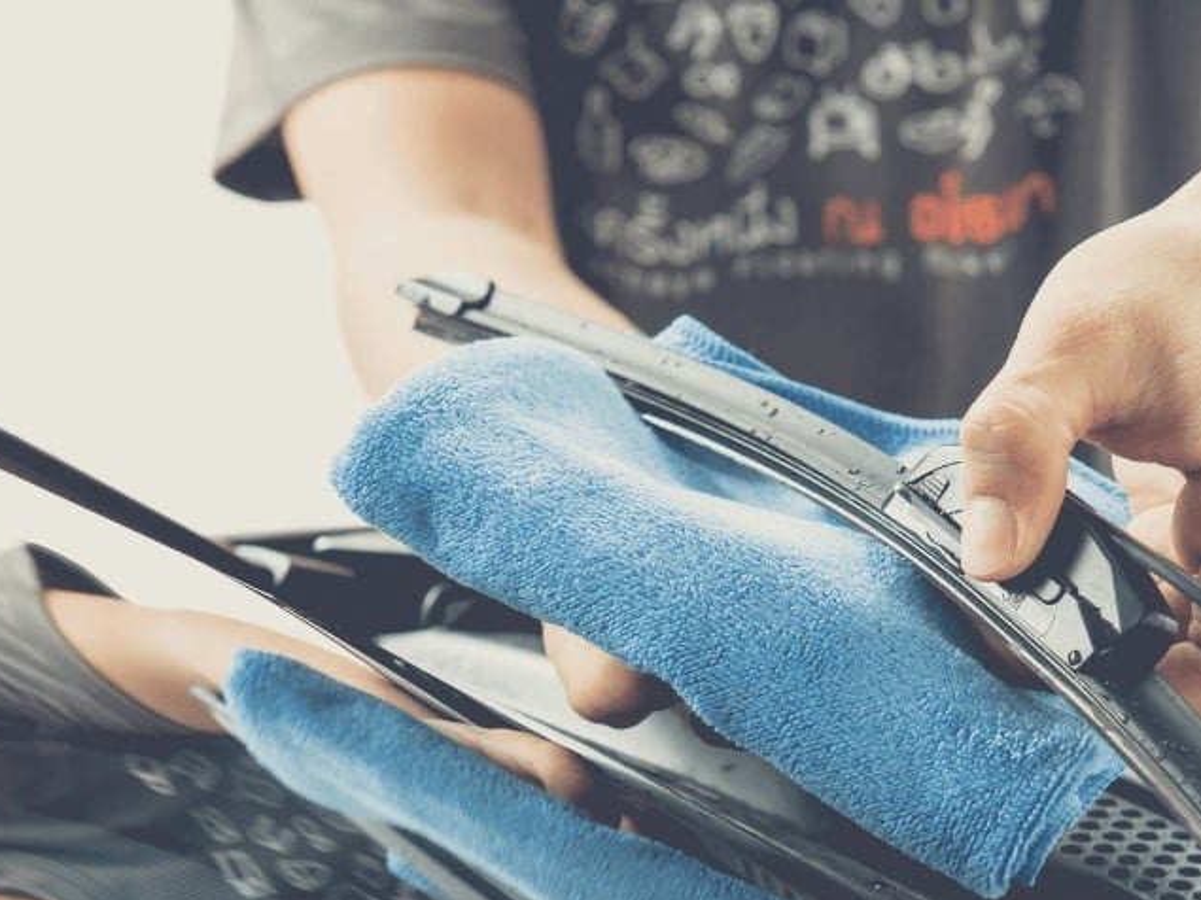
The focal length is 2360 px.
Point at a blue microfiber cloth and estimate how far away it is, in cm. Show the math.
Position in the image: (732, 592)
Edge pixels: (398, 388), (1084, 808)
Apparent size = √((1084 - 398)² + (808 - 388)²) = 804 px
Actual size ≈ 25.0 cm
Distance = focal length × actual size / apparent size = 2360 × 25.0 / 804 = 73.4 cm
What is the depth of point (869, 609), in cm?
73.4
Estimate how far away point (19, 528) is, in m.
0.789
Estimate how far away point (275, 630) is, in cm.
76.4
